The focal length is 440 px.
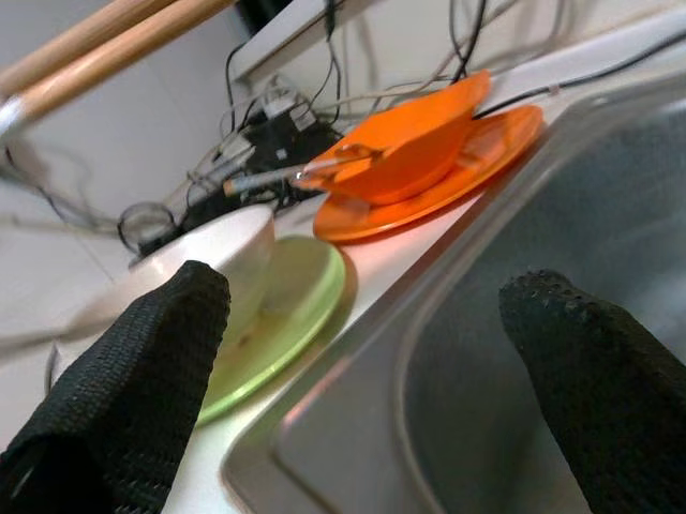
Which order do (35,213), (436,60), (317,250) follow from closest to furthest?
(317,250) → (436,60) → (35,213)

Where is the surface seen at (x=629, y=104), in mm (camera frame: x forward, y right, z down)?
(320, 215, -111)

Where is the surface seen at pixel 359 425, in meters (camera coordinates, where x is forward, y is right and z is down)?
(0.176, 0.007, 0.071)

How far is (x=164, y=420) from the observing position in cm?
6.8

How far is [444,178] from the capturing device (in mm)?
371

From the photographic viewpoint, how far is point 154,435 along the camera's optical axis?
2.58 inches

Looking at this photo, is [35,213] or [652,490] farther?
[35,213]

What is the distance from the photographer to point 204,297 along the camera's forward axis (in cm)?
8.7

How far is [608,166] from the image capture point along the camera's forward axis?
307 mm

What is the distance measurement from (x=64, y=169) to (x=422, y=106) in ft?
1.880

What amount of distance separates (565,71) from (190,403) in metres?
0.474

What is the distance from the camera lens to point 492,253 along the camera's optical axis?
26.8cm

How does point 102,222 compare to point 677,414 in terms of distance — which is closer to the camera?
point 677,414

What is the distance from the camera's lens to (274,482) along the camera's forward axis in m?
0.170

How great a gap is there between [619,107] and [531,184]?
4.11 inches

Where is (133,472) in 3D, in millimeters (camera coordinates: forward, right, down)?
(61, -30, 31)

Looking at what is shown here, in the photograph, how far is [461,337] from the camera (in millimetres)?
241

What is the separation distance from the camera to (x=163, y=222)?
0.754 meters

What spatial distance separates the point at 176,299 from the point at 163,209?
72.8 centimetres

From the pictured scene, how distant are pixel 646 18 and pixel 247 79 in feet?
2.189

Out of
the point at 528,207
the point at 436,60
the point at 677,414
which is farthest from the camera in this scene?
the point at 436,60

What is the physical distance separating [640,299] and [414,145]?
21.2 cm
